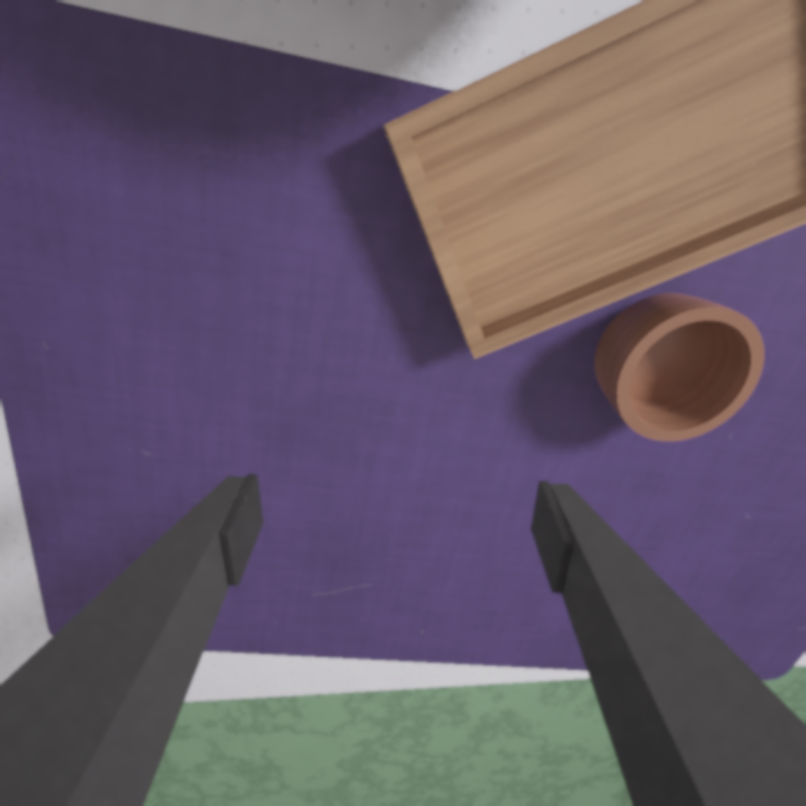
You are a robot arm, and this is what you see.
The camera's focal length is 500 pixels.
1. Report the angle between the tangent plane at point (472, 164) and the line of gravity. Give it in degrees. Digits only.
90
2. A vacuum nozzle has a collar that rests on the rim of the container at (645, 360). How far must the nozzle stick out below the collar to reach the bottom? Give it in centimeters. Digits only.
1.9
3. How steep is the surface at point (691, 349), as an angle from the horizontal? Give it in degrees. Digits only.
0
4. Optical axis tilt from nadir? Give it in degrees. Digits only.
28
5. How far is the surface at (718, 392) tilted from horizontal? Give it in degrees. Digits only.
87
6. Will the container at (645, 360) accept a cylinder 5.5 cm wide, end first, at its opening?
no
